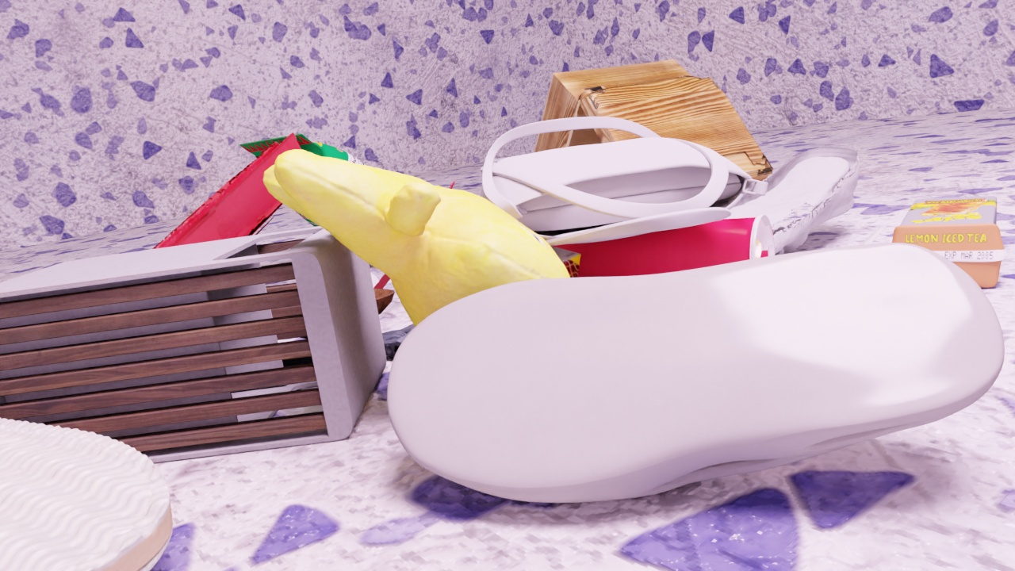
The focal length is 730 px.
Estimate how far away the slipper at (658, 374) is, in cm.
34.7
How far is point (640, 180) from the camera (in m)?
0.473
